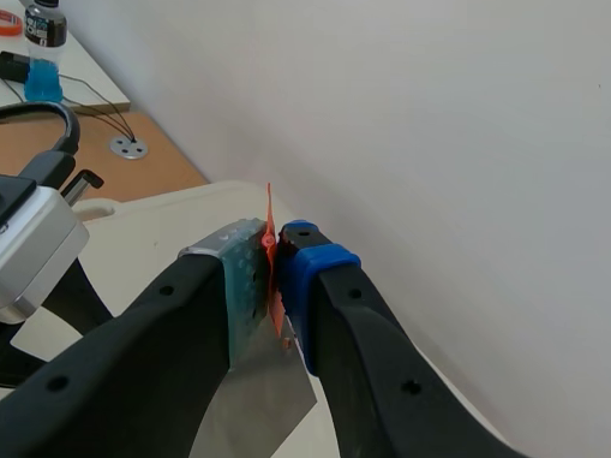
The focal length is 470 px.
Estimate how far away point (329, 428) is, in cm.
45.2
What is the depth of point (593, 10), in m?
0.482
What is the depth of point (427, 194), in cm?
66.6
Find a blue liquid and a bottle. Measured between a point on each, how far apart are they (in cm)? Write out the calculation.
Blue liquid: at (42, 85), depth ~ 92.0 cm
Bottle: at (45, 19), depth ~ 82.3 cm
Offset in the image plane ~ 10.8 cm
Depth offset = 92.0 - 82.3 = 9.7 cm
Distance = sqrt(offset in the image plane**2 + depth offset**2) = sqrt(10.8**2 + 9.7**2) = 14.5 cm
